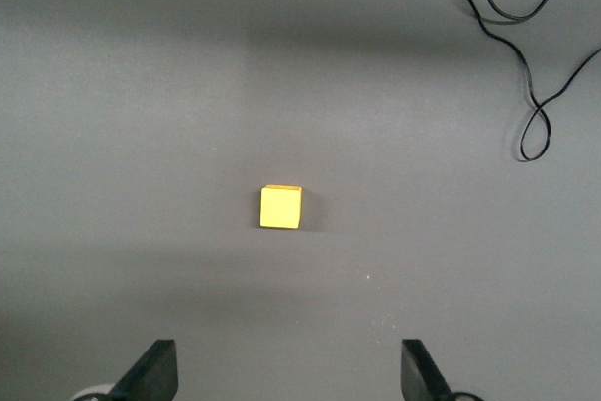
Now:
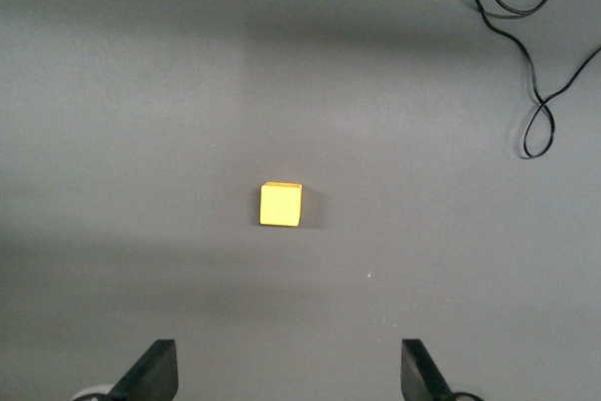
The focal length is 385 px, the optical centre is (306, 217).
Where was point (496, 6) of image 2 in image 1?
[492, 12]
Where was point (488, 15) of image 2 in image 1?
[485, 21]
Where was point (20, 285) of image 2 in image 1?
[22, 287]
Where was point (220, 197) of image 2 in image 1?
[220, 200]
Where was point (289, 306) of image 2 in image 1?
[289, 308]
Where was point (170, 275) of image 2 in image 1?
[171, 277]
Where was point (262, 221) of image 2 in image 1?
[263, 223]
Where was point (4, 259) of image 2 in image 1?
[6, 262]
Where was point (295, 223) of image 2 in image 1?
[295, 225]
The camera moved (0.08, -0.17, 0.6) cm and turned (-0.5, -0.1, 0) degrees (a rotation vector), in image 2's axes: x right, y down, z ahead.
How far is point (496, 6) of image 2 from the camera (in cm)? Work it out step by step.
In image 1: (492, 12)
Lens distortion: small
Corrected for the turn = (492, 12) rotated by (0.5, 0.1, 0) degrees = (494, 7)
Parallax in x = 494 - 496 = -2 px, too small to triangulate
Depth by eye ≈ 49.1 cm
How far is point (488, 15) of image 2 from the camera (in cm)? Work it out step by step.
In image 1: (485, 21)
Lens distortion: small
Corrected for the turn = (485, 21) rotated by (0.5, 0.1, 0) degrees = (487, 17)
Parallax in y = 17 - 15 = 2 px, too small to triangulate
Depth by eye ≈ 49.3 cm
